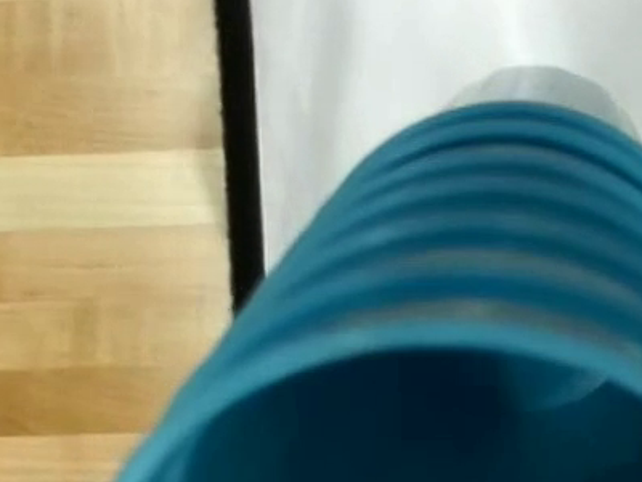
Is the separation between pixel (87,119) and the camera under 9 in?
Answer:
No
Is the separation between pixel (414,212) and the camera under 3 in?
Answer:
No
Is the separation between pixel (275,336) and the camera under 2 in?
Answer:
No
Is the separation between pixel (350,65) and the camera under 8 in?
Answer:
No
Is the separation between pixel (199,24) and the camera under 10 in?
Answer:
No
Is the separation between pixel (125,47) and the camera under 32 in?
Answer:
Yes
